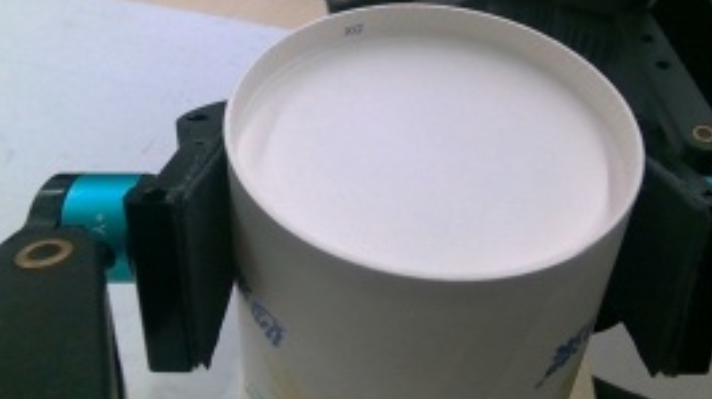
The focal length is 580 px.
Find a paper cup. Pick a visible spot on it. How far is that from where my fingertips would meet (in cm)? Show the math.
Where the fingertips would meet: at (409, 168), depth ~ 11.2 cm
Paper cup: at (432, 137), depth ~ 8.8 cm
Ahead = object depth - fingertip depth = 8.8 - 11.2 = -2.4 cm
Right of the fingertips ~ 0.1 cm
Down from the fingertips ~ -0.6 cm
Straight-line distance = sqrt(ahead**2 + right**2 + down**2) = sqrt((-2.4)**2 + 0.1**2 + (-0.6)**2) = 2.5 cm
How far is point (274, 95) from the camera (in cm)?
9.4
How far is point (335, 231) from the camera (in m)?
0.075
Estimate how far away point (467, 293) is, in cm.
6.8
